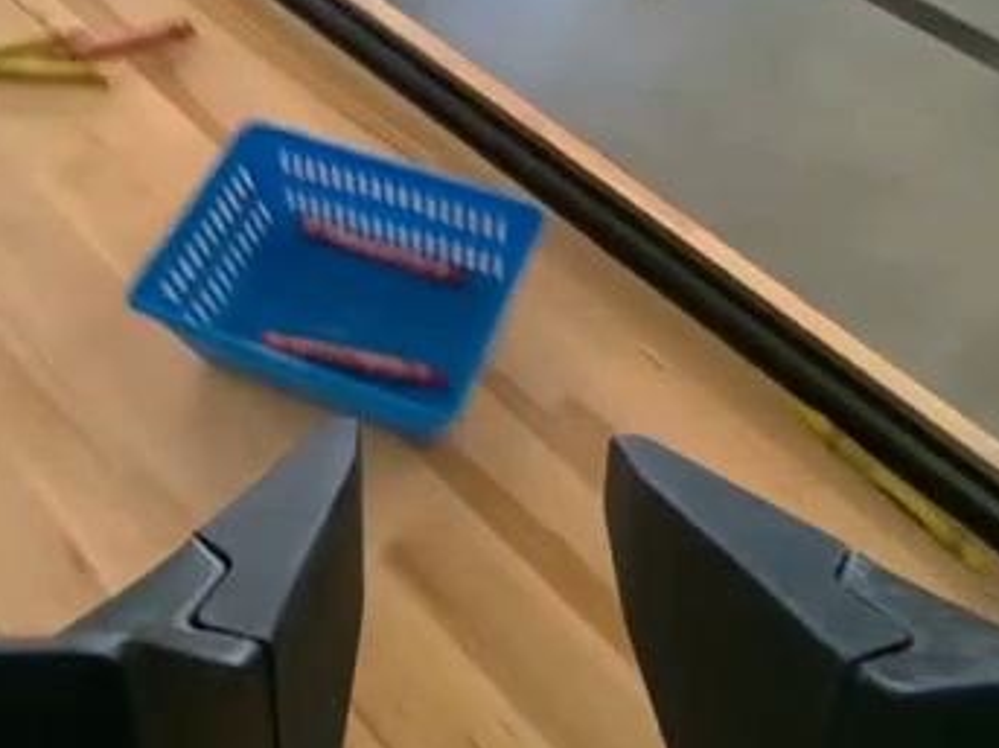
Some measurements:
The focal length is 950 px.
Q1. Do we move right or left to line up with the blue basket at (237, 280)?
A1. left

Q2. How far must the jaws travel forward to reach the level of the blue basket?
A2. 34.3cm

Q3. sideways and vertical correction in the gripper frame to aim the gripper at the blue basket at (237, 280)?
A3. 10.0cm left; 9.5cm down

